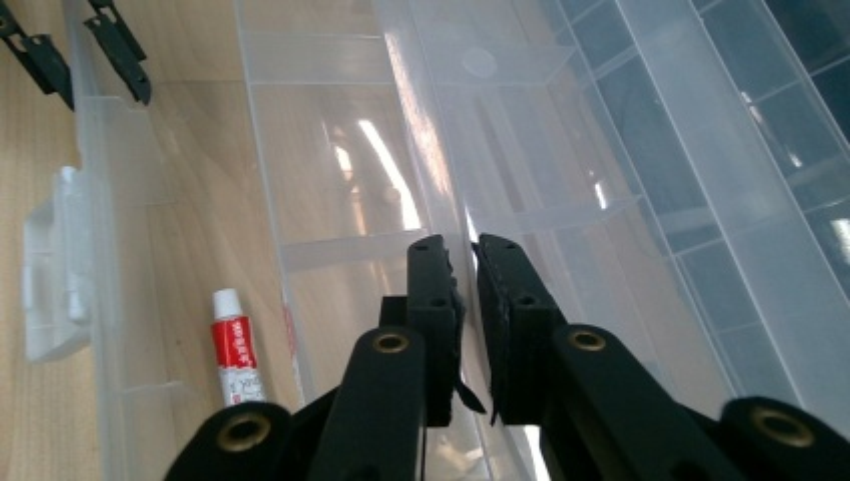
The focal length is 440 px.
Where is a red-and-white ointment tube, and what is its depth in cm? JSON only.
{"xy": [231, 325], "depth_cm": 23.7}
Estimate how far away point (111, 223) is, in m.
0.178
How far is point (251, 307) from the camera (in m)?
0.265
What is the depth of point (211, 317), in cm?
25.6
